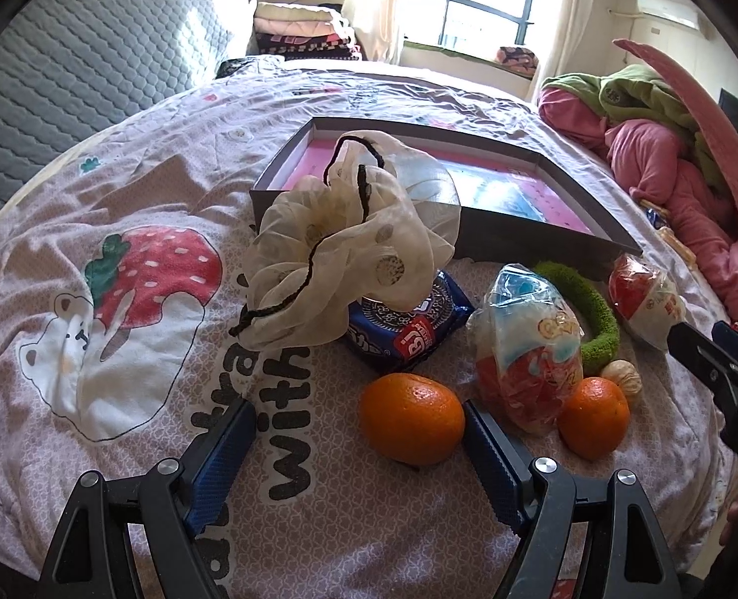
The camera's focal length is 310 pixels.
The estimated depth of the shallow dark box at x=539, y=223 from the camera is 6.6 in.
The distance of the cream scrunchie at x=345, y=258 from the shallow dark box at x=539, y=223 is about 5.7 in.
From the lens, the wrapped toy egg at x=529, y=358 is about 3.9 in away.
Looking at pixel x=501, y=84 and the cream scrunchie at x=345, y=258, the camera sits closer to the cream scrunchie at x=345, y=258.
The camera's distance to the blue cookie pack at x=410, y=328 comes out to 4.9 in.
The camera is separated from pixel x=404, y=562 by 3.0 in.
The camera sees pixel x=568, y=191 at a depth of 11.3 in.
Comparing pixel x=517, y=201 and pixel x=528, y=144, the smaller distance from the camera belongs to pixel x=517, y=201.
